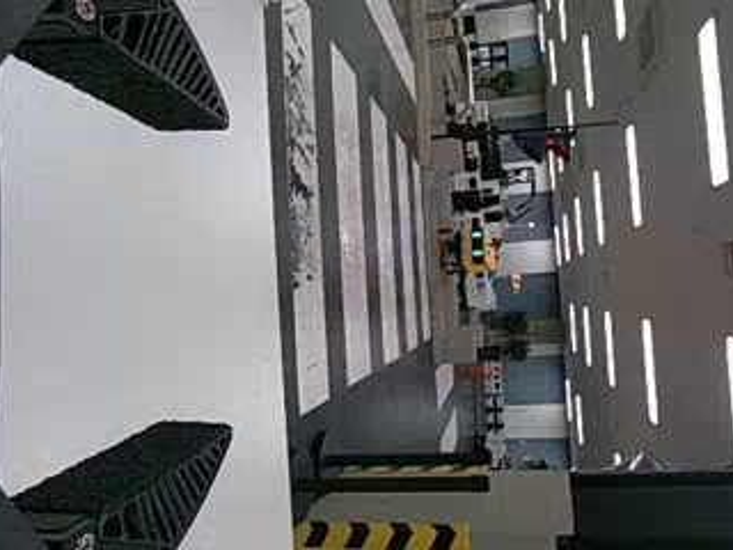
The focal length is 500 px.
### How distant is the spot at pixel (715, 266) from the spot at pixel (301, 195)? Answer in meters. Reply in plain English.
The actual distance between the spot at pixel (301, 195) and the spot at pixel (715, 266) is close to 3.36 m.

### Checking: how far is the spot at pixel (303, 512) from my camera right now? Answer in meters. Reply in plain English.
The distance from the camera to the spot at pixel (303, 512) is 2.32 m.

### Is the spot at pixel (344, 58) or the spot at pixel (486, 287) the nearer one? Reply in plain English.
Of the spot at pixel (344, 58) and the spot at pixel (486, 287), the shallower in depth is the spot at pixel (344, 58).

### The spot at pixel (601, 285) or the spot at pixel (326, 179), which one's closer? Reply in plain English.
Comparing the spot at pixel (326, 179) and the spot at pixel (601, 285), the smaller distance from the camera belongs to the spot at pixel (326, 179).

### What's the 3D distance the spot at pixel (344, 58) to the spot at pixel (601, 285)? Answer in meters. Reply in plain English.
As the crow flies, the spot at pixel (344, 58) to the spot at pixel (601, 285) is 6.21 m.

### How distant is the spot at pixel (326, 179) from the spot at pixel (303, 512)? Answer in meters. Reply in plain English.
The real-world distance between the spot at pixel (303, 512) and the spot at pixel (326, 179) is approximately 1.80 m.

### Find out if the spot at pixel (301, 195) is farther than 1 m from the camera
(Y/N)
Y

